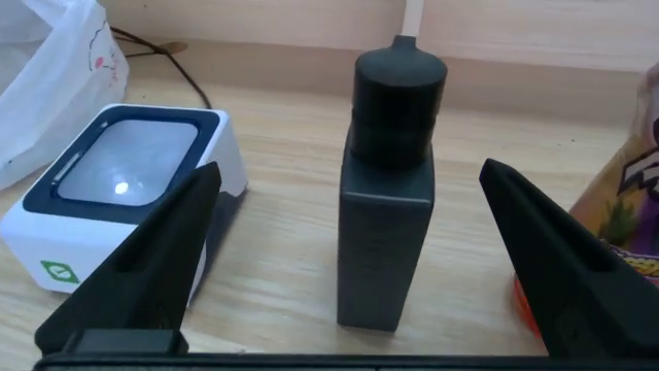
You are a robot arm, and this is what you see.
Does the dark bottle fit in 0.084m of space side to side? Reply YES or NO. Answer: YES
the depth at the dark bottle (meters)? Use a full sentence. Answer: The picture puts the dark bottle at a depth of 0.123m.
